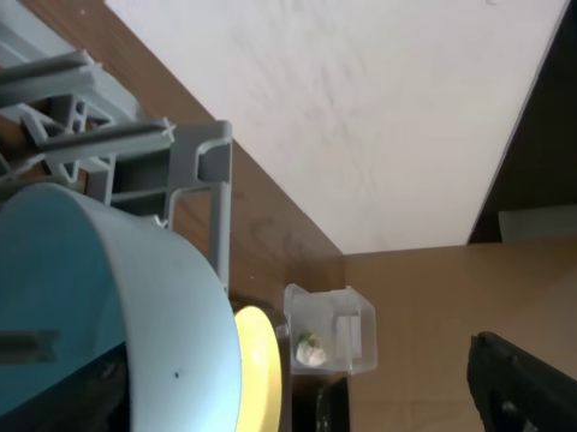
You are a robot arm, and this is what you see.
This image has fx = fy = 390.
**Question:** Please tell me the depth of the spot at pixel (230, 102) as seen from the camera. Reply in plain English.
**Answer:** Somewhere near 440 mm.

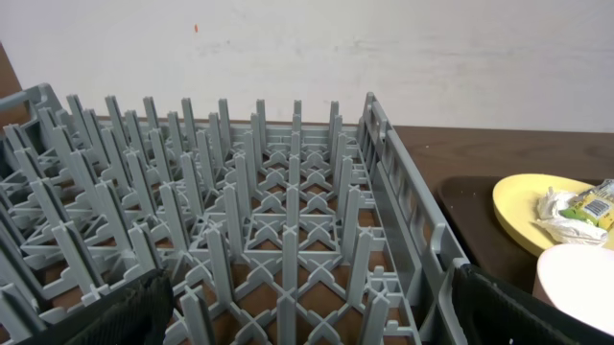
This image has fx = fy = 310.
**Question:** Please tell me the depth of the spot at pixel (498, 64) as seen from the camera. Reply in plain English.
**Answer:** Somewhere near 555 mm.

